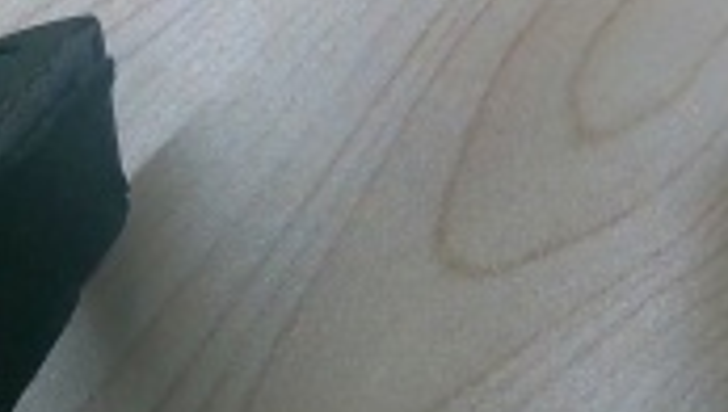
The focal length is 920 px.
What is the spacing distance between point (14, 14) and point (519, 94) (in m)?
0.06

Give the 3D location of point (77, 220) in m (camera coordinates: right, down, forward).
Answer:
(-0.026, 0.001, 0.084)

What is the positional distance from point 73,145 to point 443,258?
4.0 centimetres

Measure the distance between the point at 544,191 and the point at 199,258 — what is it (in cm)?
3.8

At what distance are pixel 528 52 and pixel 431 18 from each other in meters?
0.01

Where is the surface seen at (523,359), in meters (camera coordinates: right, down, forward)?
(0.017, 0.016, 0.096)

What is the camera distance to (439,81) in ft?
0.35

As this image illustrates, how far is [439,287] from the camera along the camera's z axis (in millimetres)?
99

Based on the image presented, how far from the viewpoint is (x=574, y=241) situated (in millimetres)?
100

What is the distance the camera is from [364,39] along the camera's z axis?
10.8cm

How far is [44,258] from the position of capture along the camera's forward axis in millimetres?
79

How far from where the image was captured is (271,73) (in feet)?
0.35

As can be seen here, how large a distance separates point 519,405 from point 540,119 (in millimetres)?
32

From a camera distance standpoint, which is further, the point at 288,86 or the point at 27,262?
the point at 288,86

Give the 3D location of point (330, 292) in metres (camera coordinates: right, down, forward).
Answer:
(-0.003, 0.009, 0.100)

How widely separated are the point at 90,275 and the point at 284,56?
1.31 inches

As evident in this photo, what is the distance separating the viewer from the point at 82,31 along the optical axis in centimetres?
8.6

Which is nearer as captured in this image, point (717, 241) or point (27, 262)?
point (27, 262)

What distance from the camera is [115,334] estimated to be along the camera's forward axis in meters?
0.10

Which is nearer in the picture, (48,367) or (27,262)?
(27,262)

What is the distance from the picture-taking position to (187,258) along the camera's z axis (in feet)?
0.33
